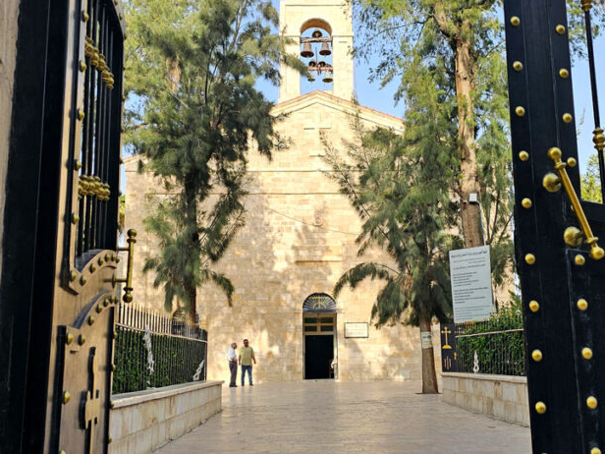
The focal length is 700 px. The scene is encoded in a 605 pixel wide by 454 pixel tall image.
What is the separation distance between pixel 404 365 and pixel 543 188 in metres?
23.9

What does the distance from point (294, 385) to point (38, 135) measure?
21.7m

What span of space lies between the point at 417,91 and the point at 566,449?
11866mm

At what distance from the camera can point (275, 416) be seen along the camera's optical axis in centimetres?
1177

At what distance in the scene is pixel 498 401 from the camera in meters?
10.5

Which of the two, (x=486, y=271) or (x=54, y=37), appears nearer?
(x=54, y=37)

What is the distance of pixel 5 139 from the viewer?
1983mm

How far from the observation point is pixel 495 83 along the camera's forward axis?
40.2ft

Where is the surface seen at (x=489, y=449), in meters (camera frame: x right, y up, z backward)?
(1.98, -2.36, -7.24)

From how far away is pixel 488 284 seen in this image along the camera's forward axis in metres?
9.82

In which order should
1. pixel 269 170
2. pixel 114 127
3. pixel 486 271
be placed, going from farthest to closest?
1. pixel 269 170
2. pixel 486 271
3. pixel 114 127

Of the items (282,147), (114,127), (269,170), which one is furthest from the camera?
(269,170)

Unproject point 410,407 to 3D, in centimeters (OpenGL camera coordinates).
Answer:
(209, -350, -1334)

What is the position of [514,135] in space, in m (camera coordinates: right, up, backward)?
(0.71, 0.30, -2.31)

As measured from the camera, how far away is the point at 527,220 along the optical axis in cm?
220

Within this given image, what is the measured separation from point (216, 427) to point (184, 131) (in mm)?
8823

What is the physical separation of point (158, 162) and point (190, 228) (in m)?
1.72

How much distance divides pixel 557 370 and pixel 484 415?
9.68m

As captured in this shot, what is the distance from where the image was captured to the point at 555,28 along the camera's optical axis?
7.75 feet

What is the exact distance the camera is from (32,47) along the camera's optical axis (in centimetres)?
210

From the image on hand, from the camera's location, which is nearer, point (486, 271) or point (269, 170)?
point (486, 271)

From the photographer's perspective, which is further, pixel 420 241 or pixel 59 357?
pixel 420 241

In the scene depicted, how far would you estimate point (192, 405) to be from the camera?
10294 mm
